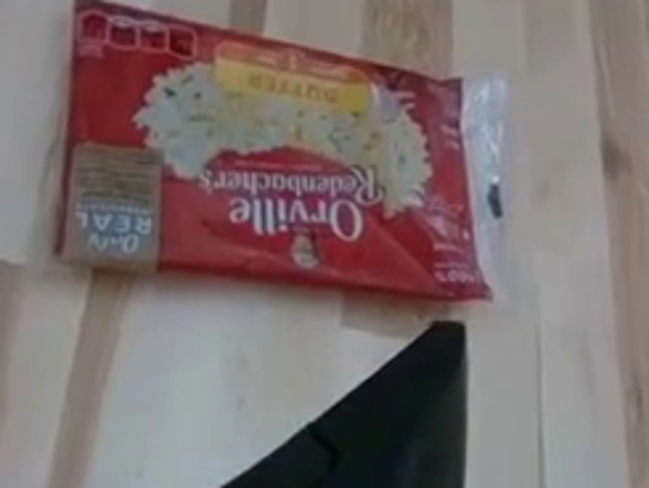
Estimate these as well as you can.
ok so pixel (247, 428) and pixel (364, 476), which one is further away from the camera in this shot pixel (247, 428)
which one is more distant pixel (70, 30) or pixel (607, 210) pixel (607, 210)
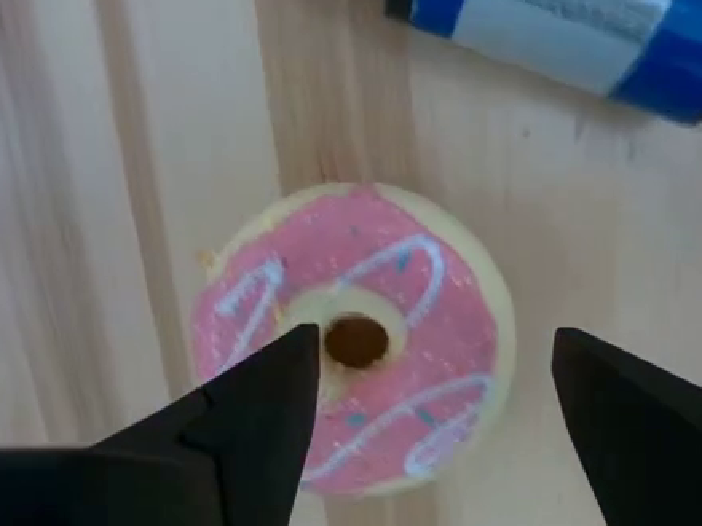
ok so pixel (158, 174) and pixel (268, 514), which one is further away from the camera in this shot pixel (158, 174)
which one is more distant pixel (404, 77) or pixel (19, 198) pixel (19, 198)
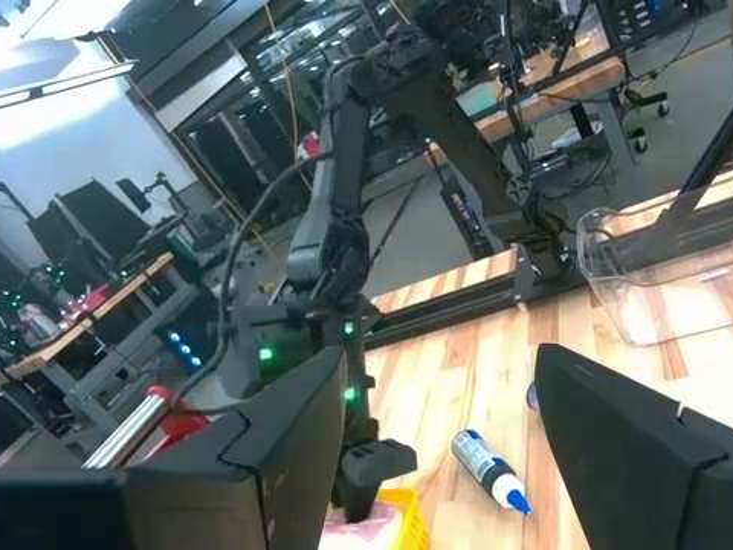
ok so pixel (646, 443) and pixel (25, 135), which one is further away from the camera in this shot pixel (25, 135)
which one is more distant pixel (469, 130) or pixel (100, 257) pixel (100, 257)
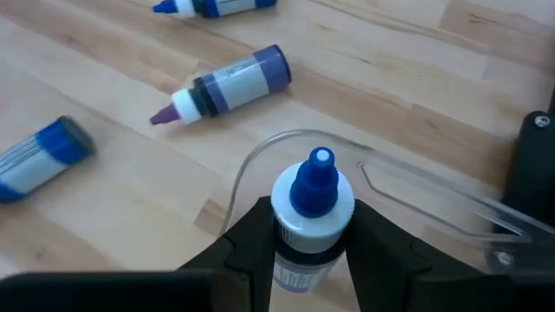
ok so pixel (10, 244) and pixel (364, 277), which one is further away from the camera in this shot pixel (10, 244)
which one is more distant pixel (331, 125) or pixel (308, 178) pixel (331, 125)
